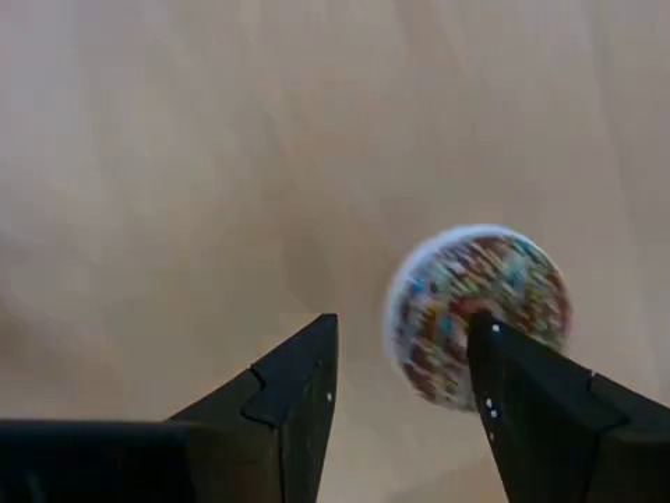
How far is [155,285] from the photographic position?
0.114 metres

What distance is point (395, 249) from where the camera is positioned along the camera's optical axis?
123mm

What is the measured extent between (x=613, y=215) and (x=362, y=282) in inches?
3.07

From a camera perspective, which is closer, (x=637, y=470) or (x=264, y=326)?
(x=637, y=470)

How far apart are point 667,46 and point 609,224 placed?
0.053m

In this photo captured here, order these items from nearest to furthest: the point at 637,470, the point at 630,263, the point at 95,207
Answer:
the point at 637,470, the point at 95,207, the point at 630,263

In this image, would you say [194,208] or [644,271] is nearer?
[194,208]

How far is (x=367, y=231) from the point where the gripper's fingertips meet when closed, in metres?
0.029

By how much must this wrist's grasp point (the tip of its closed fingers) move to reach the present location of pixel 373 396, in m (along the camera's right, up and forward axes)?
(-0.003, -0.021, 0.020)

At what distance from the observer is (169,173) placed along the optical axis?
0.363 ft

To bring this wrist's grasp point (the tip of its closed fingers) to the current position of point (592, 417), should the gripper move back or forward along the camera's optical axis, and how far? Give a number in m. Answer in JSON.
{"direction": "back", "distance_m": 0.050}

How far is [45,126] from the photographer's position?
10.5 cm

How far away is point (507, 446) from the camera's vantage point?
0.257 feet

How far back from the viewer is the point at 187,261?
0.376 ft

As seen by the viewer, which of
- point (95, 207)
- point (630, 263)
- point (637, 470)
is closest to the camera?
point (637, 470)

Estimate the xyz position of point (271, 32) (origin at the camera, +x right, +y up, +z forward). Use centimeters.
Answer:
(-1.5, 5.2, 10.9)

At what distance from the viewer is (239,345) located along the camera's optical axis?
0.395 feet

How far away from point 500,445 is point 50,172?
113 millimetres

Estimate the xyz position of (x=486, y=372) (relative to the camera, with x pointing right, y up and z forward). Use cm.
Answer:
(2.9, -2.3, 8.6)

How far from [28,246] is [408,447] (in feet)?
0.375

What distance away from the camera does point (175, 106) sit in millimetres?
108

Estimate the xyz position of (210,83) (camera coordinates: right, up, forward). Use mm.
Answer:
(-30, 40, 109)

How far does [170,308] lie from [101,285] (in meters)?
0.017

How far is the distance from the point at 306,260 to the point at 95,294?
53 mm

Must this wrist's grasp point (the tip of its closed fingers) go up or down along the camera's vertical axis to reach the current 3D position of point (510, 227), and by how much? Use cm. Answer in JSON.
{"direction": "up", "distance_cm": 2.7}

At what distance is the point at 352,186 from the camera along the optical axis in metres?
0.118
